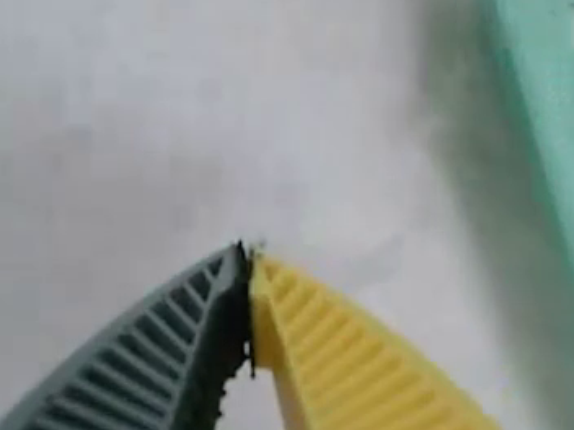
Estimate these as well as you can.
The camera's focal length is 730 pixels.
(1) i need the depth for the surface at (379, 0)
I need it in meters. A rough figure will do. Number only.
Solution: 0.19
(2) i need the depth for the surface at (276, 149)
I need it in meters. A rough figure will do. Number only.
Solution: 0.20
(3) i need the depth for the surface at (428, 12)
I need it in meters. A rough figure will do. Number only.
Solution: 0.19
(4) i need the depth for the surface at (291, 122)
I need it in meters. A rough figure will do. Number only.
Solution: 0.20
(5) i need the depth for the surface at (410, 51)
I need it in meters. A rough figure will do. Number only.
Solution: 0.19
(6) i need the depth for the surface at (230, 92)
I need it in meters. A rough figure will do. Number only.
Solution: 0.19
